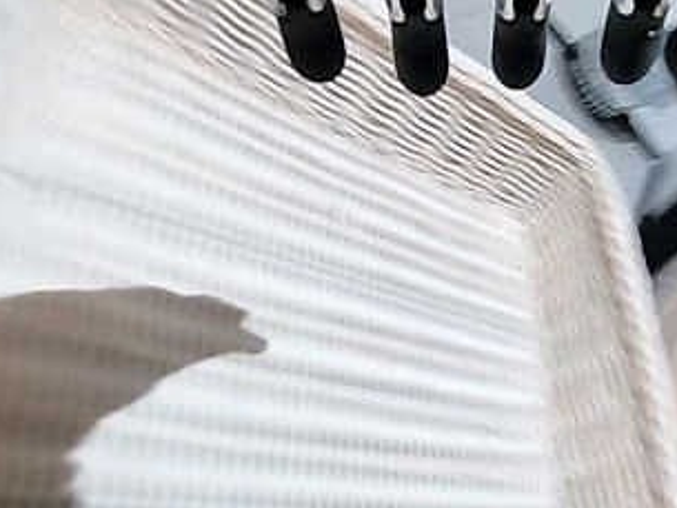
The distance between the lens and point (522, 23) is 15.4 centimetres.
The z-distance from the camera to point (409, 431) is 32.9 centimetres.
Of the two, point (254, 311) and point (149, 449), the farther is point (254, 311).
